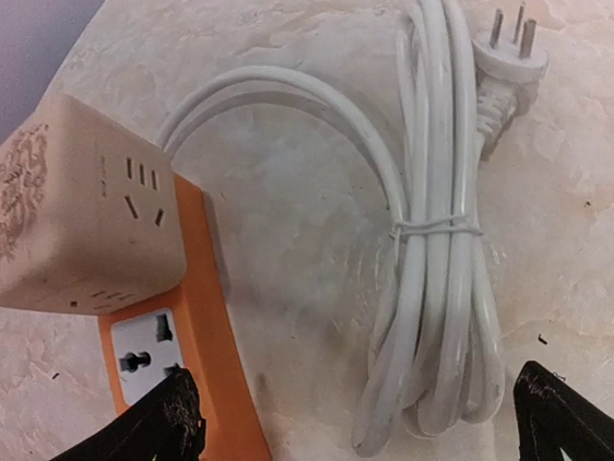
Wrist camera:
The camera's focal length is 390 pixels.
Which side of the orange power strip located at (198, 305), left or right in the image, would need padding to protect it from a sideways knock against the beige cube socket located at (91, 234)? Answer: Left
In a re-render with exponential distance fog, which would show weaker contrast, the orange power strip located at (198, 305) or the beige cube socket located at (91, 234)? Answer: The orange power strip
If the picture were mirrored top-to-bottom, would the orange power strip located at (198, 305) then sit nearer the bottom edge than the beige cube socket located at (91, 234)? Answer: No
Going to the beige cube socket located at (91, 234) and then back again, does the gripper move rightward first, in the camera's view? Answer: No
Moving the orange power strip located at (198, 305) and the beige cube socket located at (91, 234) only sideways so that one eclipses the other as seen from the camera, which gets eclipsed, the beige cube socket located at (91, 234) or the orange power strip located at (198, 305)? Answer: The orange power strip
